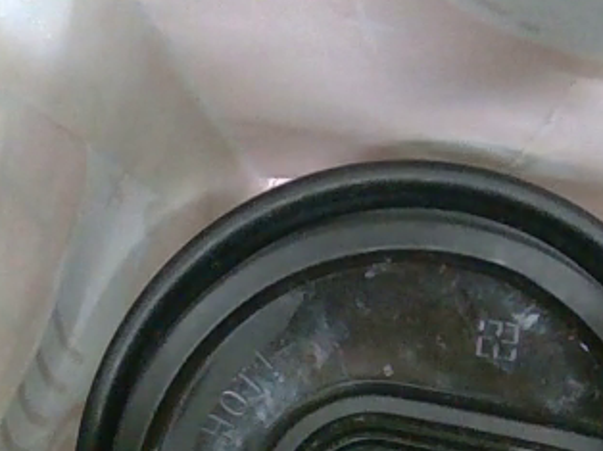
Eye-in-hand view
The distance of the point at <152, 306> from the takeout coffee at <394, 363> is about 0.03 m.
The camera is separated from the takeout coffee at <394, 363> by 0.08 m.
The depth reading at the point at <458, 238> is 0.08 m.
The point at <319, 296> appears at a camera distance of 0.08 m.
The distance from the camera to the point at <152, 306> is 0.09 m.
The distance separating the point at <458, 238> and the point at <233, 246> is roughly 0.03 m.
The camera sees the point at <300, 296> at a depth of 0.08 m.
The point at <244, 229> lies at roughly 0.09 m from the camera.
